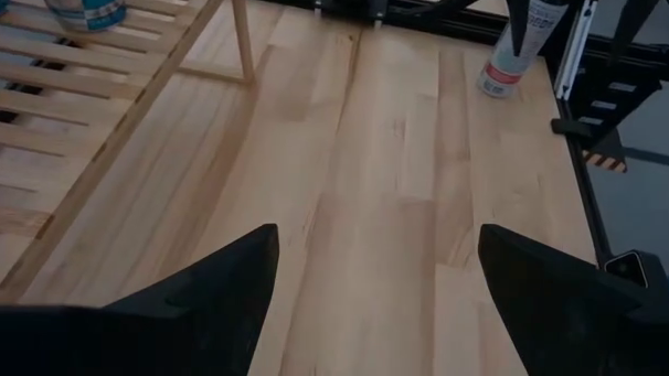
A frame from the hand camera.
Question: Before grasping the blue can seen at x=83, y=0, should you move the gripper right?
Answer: no

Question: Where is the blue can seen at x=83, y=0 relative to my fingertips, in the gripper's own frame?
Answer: left: 213 millimeters, then up: 92 millimeters, then forward: 199 millimeters

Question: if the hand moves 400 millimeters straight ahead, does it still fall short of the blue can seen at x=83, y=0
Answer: no

